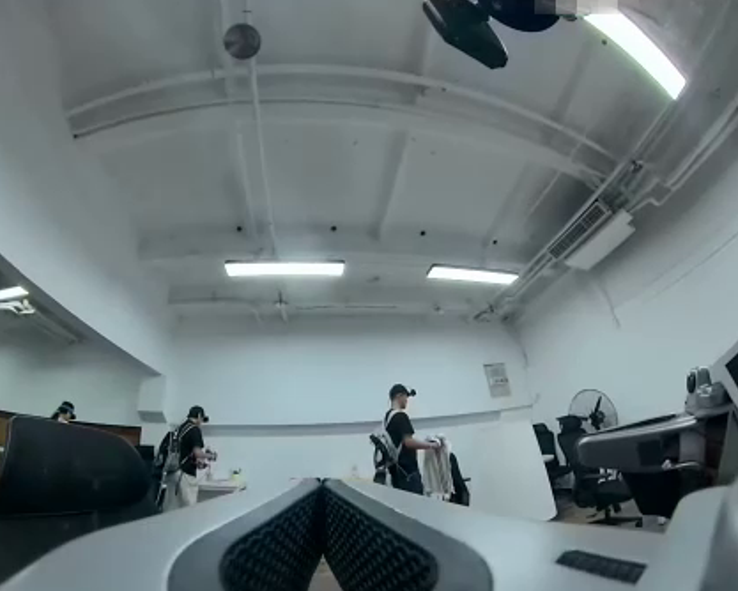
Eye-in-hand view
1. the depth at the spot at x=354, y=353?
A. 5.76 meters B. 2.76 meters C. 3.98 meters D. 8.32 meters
C
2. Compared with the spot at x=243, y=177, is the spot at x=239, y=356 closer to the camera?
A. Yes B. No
B
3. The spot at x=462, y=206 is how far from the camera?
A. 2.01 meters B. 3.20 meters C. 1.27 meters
B
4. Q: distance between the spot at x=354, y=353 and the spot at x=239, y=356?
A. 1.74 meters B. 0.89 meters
A
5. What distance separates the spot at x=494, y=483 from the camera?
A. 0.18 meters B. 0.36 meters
B
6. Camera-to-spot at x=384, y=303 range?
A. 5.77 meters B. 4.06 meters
B
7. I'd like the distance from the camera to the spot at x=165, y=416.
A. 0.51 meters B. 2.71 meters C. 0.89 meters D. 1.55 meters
B
